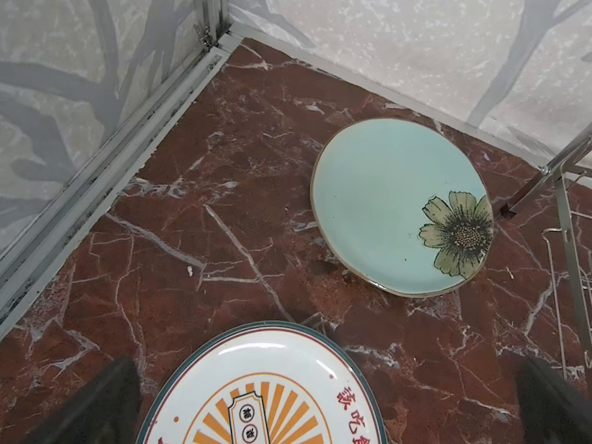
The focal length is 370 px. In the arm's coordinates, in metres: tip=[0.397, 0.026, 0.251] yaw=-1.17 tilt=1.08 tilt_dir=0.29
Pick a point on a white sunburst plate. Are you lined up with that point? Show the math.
White sunburst plate: pixel (257, 419)
Spot straight below the gripper: (267, 426)
Error right in the picture ≈ -0.009 m
Error up in the picture ≈ 0.005 m
Picture right, in the arm's axes = (cos(yaw), sin(yaw)) = (cos(-1.17), sin(-1.17)) = (0.390, -0.921)
Picture up, in the arm's axes = (-sin(yaw), cos(yaw)) = (0.921, 0.390)
Move = error right × picture right + error up × picture up = -0.009 × (0.390, -0.921) + 0.005 × (0.921, 0.390) = (0.001, 0.010) m
New position = tip + move = (0.397, 0.026) + (0.001, 0.010) = (0.398, 0.036) m
Length of the move = √(0.001² + 0.010²) = 0.010 m
Lined up (within 0.02 m)? 0.010 < 0.02, so yes
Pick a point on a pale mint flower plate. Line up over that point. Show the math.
Pale mint flower plate: pixel (394, 206)
Spot straight below the gripper: (267, 426)
Error right in the picture ≈ 0.120 m
Error up in the picture ≈ 0.187 m
Picture right, in the arm's axes = (cos(yaw), sin(yaw)) = (cos(-1.17), sin(-1.17)) = (0.390, -0.921)
Picture up, in the arm's axes = (-sin(yaw), cos(yaw)) = (0.921, 0.390)
Move = error right × picture right + error up × picture up = 0.120 × (0.390, -0.921) + 0.187 × (0.921, 0.390) = (0.219, -0.038) m
New position = tip + move = (0.397, 0.026) + (0.219, -0.038) = (0.616, -0.012) m
Length of the move = √(0.219² + (-0.038)²) = 0.222 m
Already lined up (within 0.02 m)? 0.222 ≥ 0.02, so no
